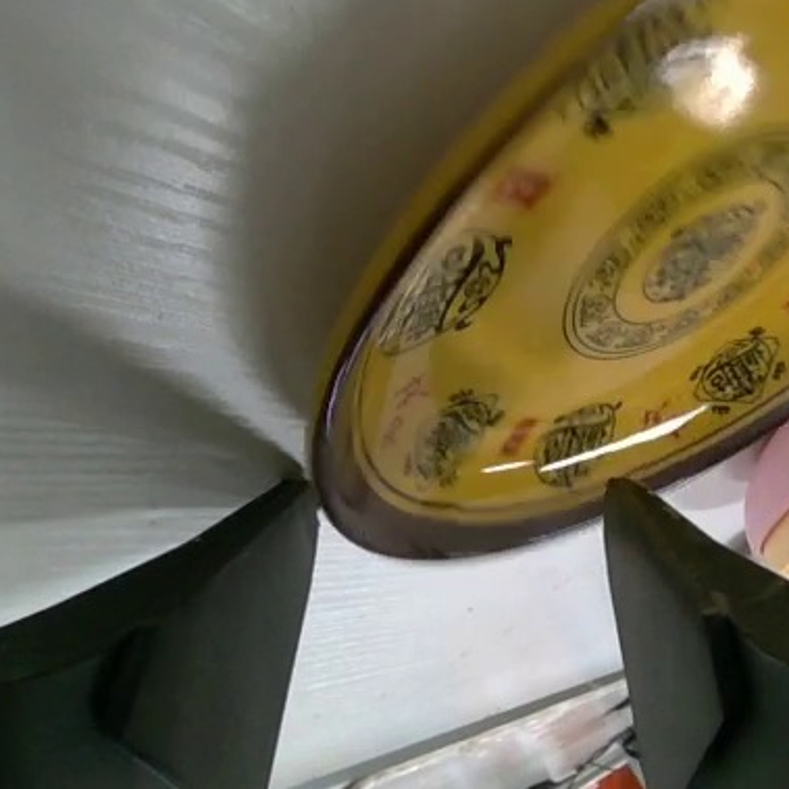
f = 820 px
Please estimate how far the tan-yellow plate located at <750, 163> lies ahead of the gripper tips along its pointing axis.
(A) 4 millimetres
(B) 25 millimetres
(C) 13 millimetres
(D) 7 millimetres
B
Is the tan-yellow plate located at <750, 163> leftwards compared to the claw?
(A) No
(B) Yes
A
